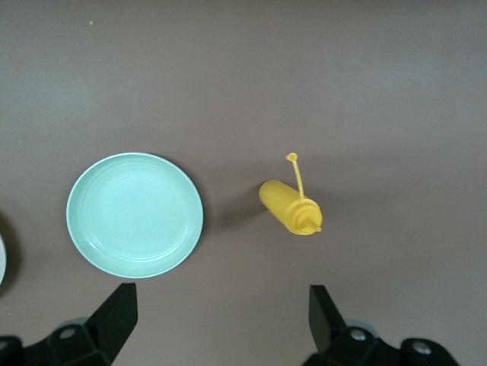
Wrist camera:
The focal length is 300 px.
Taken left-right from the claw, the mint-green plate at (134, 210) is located 163mm left.
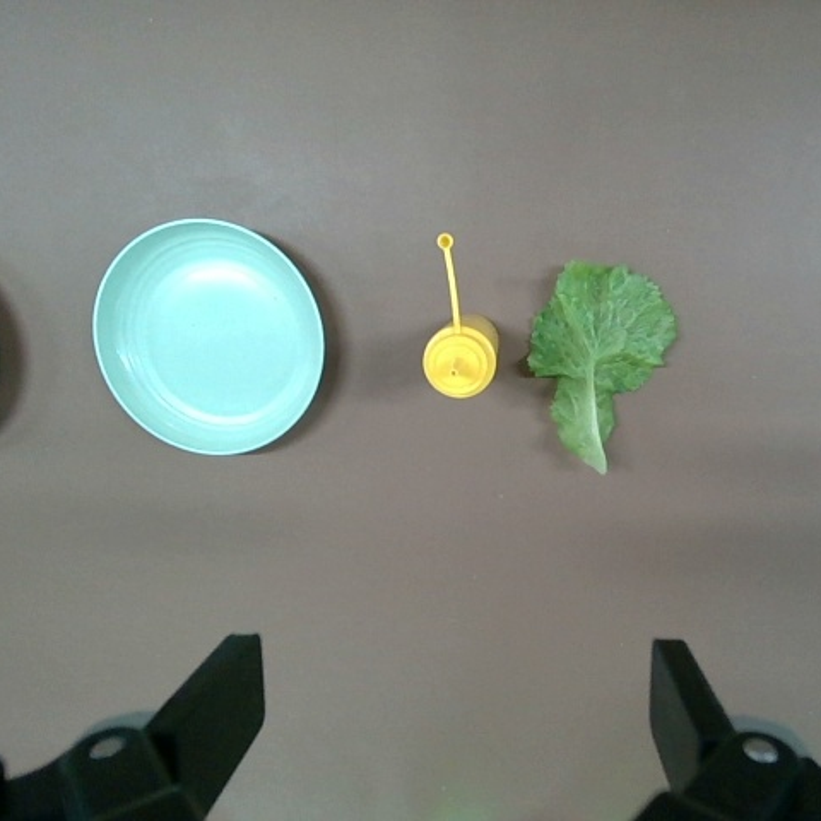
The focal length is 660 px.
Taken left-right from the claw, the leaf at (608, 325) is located 98mm right.
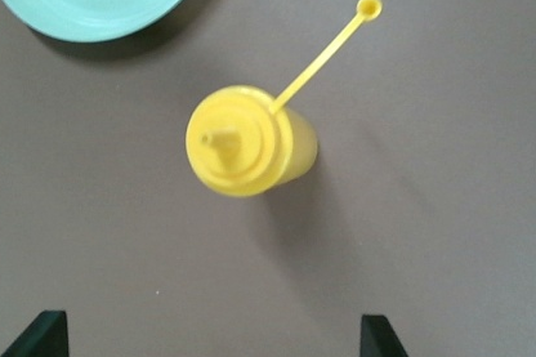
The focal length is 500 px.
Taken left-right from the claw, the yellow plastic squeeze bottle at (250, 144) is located 11mm right.
